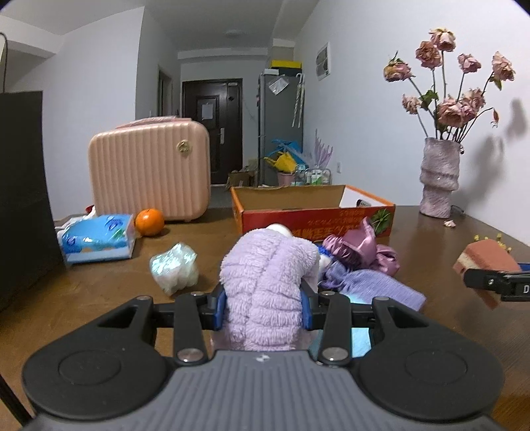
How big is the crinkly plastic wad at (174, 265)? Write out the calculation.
Actual size ≈ 5.3 cm
Endpoints: (166, 251), (186, 287)
Size in pixels = sqrt((186 - 166)^2 + (287 - 251)^2) = 41 px
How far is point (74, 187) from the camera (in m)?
2.381
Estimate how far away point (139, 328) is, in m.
0.071
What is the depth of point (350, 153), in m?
1.723
